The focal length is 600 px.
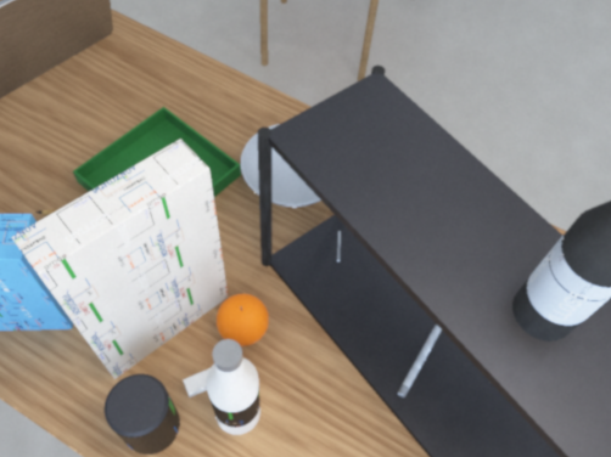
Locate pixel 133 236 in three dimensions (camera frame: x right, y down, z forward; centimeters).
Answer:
(-17.6, 0.8, 61.9)

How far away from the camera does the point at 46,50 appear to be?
1072 mm

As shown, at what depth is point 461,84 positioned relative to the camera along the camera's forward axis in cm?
234.5

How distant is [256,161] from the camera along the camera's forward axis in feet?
3.330

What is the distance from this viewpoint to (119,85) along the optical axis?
110.9cm

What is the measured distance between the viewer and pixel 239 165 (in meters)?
0.991

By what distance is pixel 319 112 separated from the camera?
0.693m

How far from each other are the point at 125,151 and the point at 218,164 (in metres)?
0.159

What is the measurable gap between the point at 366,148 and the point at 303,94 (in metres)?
1.663

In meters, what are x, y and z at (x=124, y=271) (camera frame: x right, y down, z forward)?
(-0.196, 0.047, 0.655)

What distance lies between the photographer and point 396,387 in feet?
2.712

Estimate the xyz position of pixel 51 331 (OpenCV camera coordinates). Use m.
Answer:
(-0.360, 0.146, 0.859)

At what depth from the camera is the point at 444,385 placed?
83.1cm

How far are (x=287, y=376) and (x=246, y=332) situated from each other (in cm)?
9.1

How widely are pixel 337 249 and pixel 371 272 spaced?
0.064 metres

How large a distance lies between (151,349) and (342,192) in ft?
1.268

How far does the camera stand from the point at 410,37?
2472 millimetres
